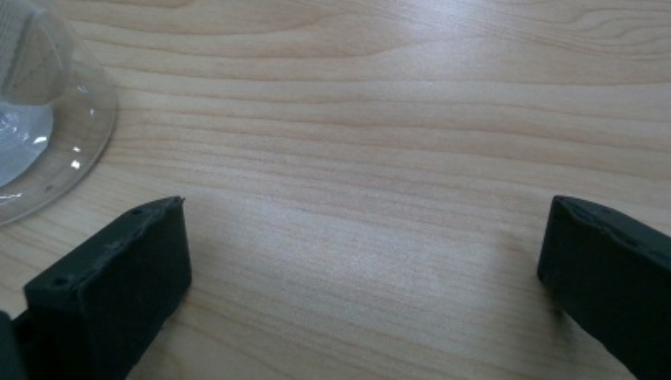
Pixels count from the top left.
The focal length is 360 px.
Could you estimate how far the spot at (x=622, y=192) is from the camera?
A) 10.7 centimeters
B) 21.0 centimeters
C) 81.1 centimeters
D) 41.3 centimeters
A
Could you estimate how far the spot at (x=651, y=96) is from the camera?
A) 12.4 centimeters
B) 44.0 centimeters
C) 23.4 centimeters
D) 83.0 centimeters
A
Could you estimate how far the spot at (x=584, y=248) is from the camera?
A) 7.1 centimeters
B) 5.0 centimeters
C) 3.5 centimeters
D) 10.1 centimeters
A
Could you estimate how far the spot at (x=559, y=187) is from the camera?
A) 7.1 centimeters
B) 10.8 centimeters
B
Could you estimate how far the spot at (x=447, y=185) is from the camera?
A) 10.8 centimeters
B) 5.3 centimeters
A
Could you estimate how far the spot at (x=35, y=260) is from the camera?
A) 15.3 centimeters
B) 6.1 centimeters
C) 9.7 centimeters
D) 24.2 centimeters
C
